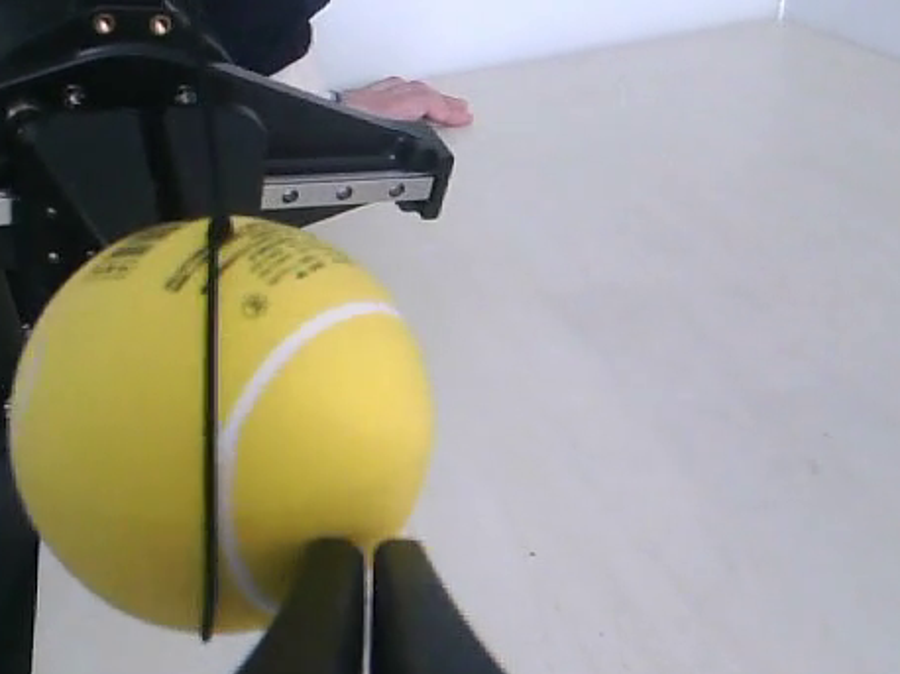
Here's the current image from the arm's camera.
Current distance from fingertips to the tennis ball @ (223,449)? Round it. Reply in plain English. Close to 0.03 m.
